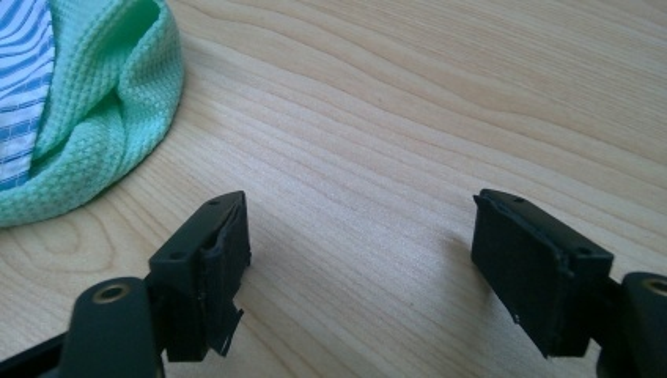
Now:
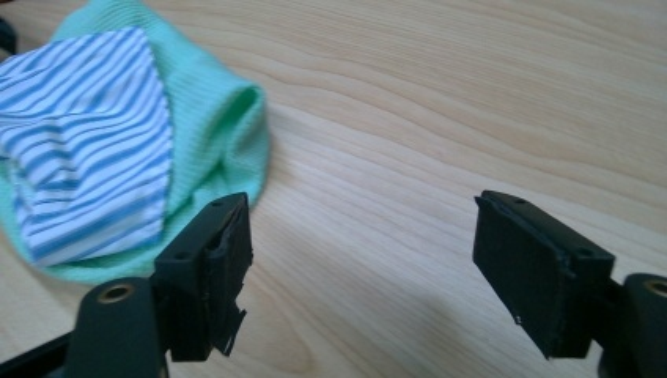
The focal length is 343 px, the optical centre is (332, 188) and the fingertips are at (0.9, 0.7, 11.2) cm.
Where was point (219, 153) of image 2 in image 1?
[109, 79]
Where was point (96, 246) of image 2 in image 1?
out of view
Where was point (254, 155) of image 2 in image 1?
[159, 88]
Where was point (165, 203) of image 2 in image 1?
[36, 138]
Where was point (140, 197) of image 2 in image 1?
[2, 127]
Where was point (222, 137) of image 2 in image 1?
[114, 61]
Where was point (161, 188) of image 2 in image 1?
[31, 118]
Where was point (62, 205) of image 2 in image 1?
out of view
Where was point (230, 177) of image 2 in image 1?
[128, 113]
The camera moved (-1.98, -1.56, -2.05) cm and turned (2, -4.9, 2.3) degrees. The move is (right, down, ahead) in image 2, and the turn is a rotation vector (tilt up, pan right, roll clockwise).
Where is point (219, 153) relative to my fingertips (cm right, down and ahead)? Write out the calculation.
Match in image 1: (109, 79)
Lens distortion: small
With the camera's turn undone = (109, 79) rotated by (-2, 4.9, -2.3) degrees = (147, 105)
Disparity in x = 147 - 219 = -72 px
Pixels from centre = 147 - 332 = -185 px
Depth = (focal length * move right - pixels from centre * move ahead) / disparity = (343 * (-1.98) - (-185) * (-2.05)) / (-72) = (-679.14 - 379.25) / (-72) = -1058.39 / (-72) = 14.7 cm
Right of the camera = (x - centre x) * depth / focal length = (219 - 332) * 14.7 / 343 = -4.8 cm
Down from the camera = (y - centre y) * depth / focal length = (153 - 188) * 14.7 / 343 = -1.5 cm
Offset = (right, down, depth) - fingertips = (-4.8, -1.5, 14.7) - (0.9, 0.7, 11.2) = (-5.7, -2.2, 3.5) cm
Would closing now pinch that exact spot? no
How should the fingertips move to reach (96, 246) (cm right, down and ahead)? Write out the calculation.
Match in image 1: out of view, so can't triangulate
Estimated depth ~ 13.6 cm
Right of the camera = (x - centre x) * depth / focal length = (96 - 332) * 13.6 / 343 = -9.4 cm
Down from the camera = (y - centre y) * depth / focal length = (246 - 188) * 13.6 / 343 = 2.3 cm
Offset = (right, down, depth) - fingertips = (-9.4, 2.3, 13.6) - (0.9, 0.7, 11.2) = (-10.3, 1.6, 2.4) cm
Would closing now pinch that exact spot? no
